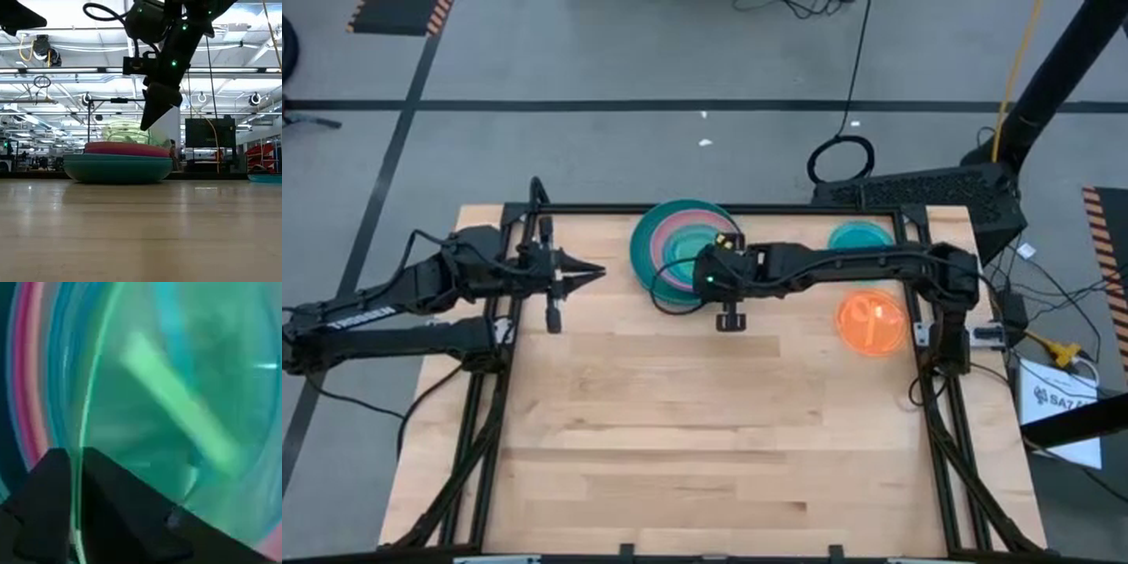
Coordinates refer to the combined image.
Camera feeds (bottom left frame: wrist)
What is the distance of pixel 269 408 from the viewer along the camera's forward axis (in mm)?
222

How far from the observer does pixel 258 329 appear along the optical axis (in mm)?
214

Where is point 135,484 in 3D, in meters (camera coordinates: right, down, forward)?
(-0.001, 0.011, 0.088)

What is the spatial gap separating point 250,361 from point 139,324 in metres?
0.06

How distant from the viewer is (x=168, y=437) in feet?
0.60

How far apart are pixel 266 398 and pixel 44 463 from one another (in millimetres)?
146

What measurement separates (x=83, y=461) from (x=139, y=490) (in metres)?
0.02

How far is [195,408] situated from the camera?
19.2cm

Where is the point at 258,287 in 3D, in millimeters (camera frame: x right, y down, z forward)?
(49, -58, 212)

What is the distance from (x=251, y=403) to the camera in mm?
214

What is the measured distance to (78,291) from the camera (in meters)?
0.15

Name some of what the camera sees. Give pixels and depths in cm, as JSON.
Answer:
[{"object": "translucent lime-green plate", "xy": [211, 369], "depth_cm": 19.7}]

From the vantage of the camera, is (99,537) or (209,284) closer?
(99,537)

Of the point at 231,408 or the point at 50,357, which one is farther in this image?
the point at 231,408

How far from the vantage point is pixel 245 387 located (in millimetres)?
211

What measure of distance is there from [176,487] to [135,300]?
7.2 cm

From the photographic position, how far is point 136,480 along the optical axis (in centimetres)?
9.0

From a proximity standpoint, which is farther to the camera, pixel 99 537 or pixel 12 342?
pixel 12 342
